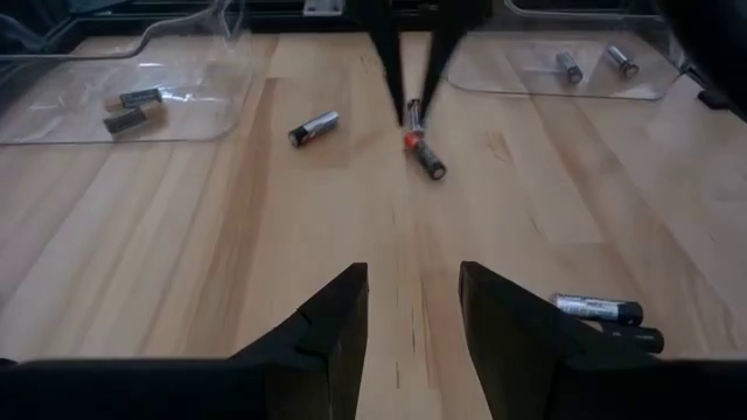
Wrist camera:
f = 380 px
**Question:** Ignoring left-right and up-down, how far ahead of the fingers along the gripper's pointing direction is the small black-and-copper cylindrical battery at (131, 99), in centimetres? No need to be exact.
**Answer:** about 27 cm

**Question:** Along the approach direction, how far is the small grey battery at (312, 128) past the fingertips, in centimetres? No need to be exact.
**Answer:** about 24 cm

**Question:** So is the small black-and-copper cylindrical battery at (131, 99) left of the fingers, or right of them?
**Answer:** left

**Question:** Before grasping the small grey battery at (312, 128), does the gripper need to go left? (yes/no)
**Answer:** yes

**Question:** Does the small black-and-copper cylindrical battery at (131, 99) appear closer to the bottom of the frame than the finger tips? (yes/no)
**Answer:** no

